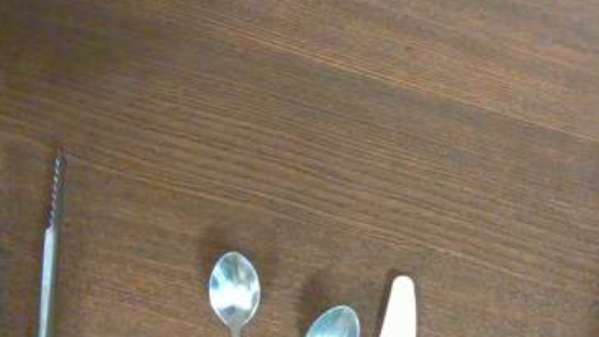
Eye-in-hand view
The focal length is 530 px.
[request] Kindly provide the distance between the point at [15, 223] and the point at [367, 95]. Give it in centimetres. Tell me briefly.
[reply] 22.2 cm or so.
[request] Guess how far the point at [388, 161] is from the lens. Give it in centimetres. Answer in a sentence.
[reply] It's about 33.2 cm away.
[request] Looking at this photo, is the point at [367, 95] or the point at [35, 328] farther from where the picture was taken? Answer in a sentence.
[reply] The point at [367, 95] is further.
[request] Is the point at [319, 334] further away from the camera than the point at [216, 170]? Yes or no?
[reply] No.
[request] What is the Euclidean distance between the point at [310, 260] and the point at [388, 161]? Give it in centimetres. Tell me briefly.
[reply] approx 8.0 cm
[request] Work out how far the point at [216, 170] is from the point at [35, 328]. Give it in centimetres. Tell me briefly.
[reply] Around 13.1 cm.
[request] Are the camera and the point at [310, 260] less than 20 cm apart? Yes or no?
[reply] No.
